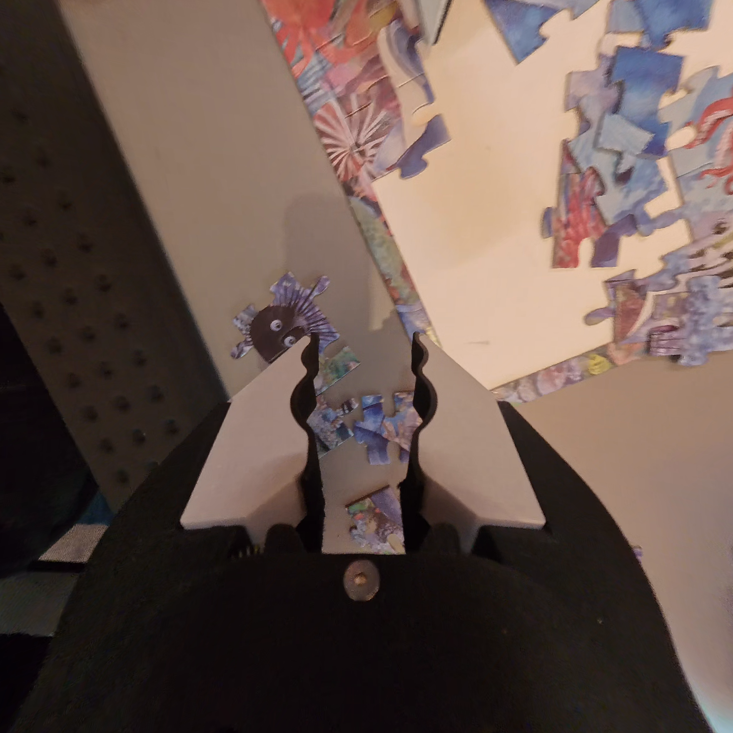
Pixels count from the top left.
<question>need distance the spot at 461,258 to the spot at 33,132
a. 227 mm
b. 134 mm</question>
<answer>a. 227 mm</answer>
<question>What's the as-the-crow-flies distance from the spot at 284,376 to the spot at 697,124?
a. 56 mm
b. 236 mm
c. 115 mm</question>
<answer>b. 236 mm</answer>
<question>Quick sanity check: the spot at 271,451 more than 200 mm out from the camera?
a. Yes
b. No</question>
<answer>b. No</answer>
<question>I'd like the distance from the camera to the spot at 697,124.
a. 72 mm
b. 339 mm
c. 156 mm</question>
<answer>c. 156 mm</answer>
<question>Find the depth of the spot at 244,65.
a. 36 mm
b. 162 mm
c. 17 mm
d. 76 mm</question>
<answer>b. 162 mm</answer>
